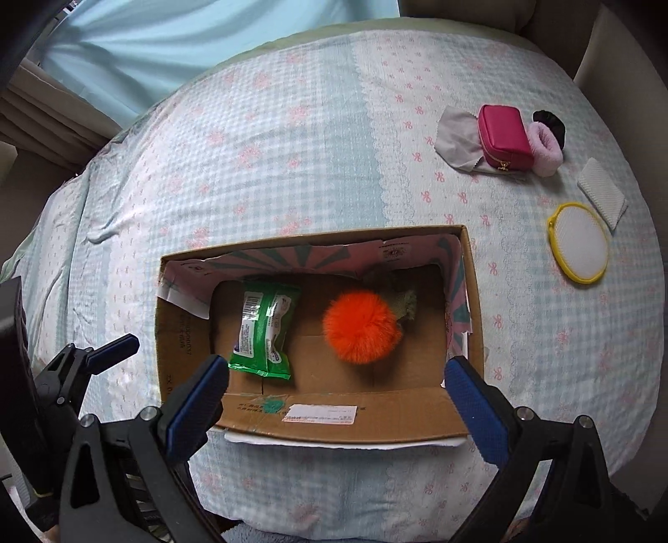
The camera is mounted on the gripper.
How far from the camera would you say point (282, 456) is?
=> 27.7 centimeters
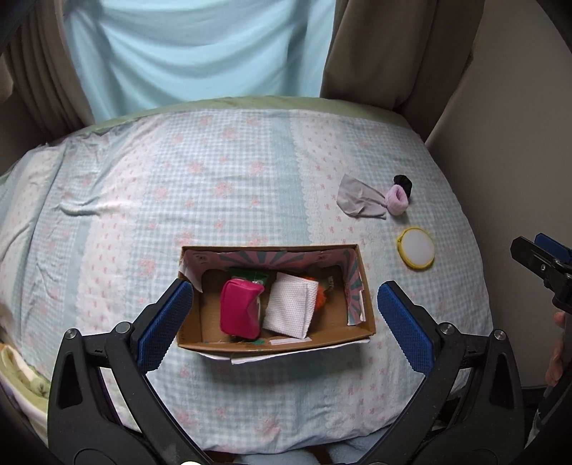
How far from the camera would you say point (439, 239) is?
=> 51.2 centimeters
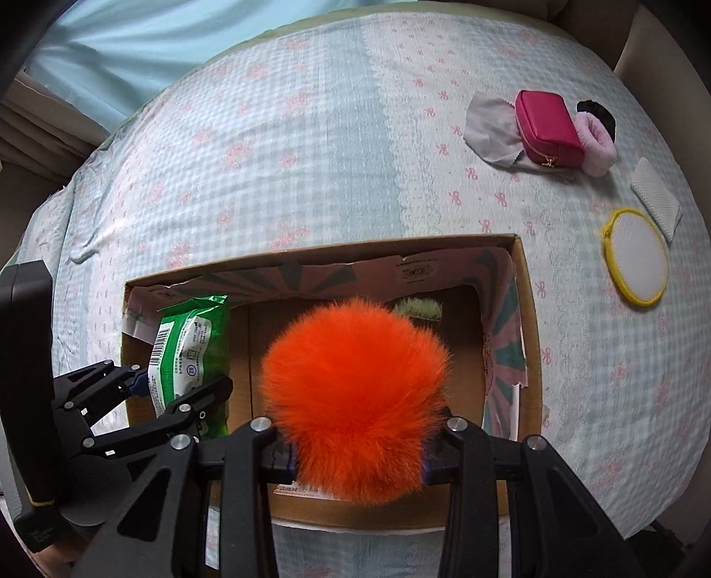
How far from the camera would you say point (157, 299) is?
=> 21.6 centimeters
